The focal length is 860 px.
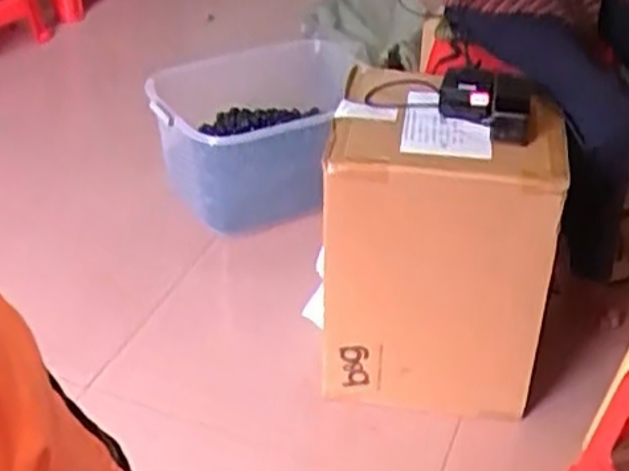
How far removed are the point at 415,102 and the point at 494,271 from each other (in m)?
0.326

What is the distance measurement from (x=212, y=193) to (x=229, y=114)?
12.87 inches

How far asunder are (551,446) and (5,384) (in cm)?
128.6

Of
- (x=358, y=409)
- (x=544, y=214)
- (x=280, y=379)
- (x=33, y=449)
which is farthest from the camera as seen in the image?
(x=280, y=379)

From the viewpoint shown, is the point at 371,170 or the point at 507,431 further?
the point at 507,431

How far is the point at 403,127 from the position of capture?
4.582 feet

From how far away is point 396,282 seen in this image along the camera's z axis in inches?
54.18

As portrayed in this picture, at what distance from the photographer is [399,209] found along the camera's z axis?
1.283m

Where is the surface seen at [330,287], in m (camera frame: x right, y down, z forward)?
(0.027, 0.088, 1.451)

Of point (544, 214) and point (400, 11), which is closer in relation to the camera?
point (544, 214)

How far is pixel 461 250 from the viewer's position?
1271mm

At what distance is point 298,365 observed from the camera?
1690 millimetres

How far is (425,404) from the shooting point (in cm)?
144.1

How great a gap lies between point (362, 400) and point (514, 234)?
0.427 m

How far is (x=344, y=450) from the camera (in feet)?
4.854

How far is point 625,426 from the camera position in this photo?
4.169 feet

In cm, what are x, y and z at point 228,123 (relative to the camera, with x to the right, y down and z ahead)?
(-20.8, -27.1, 210.5)

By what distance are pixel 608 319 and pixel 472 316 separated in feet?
1.300

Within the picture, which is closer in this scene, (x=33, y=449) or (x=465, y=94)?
(x=33, y=449)

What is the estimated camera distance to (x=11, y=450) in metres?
0.222

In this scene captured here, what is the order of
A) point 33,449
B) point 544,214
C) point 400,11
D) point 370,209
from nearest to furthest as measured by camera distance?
point 33,449
point 544,214
point 370,209
point 400,11

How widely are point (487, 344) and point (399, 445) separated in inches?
8.84

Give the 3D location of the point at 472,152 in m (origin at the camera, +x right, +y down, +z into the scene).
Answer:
(0.228, -0.120, 1.244)
